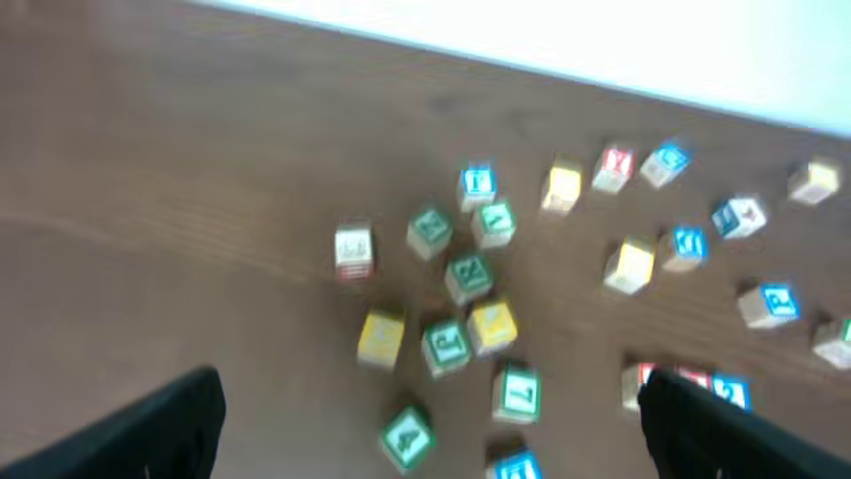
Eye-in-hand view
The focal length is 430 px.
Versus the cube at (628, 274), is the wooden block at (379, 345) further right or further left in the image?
left
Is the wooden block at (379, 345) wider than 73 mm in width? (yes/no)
no
